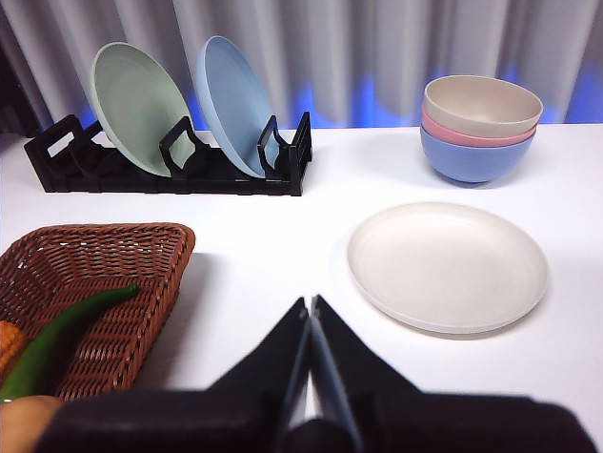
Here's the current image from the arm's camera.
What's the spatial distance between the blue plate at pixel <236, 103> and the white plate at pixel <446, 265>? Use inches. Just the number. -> 14.7
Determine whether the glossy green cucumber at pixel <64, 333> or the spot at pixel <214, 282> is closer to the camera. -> glossy green cucumber at pixel <64, 333>
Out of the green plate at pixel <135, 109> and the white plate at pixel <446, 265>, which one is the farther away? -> green plate
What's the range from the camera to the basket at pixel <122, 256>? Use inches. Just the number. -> 18.3
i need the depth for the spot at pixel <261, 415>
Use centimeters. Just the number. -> 6.0
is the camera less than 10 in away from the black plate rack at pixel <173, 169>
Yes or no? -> no
